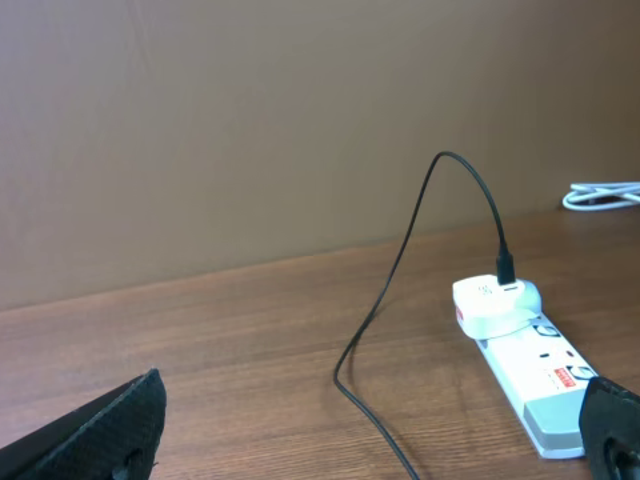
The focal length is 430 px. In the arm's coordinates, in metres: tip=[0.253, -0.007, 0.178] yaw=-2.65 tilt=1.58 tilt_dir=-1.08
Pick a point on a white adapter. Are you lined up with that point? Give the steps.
White adapter: at (542, 371)
Going straight down, the gripper lands: below the image
Gap right in the image ≈ 0.098 m
Gap up in the image ≈ 0.178 m
Image right, in the arm's axes = (cos(yaw), sin(yaw)) = (cos(-2.65), sin(-2.65)) = (-0.882, -0.472)
Image up, in the arm's axes = (-sin(yaw), cos(yaw)) = (0.472, -0.882)
Move = gap right × image right + gap up × image up = 0.098 × (-0.882, -0.472) + 0.178 × (0.472, -0.882) = (-0.002, -0.203) m
Target = tip + move = (0.253, -0.007) + (-0.002, -0.203) = (0.251, -0.210) m
Distance to move = √((-0.002)² + (-0.203)²) = 0.203 m
Lined up (within 0.02 m)? 0.203 ≥ 0.02, so no
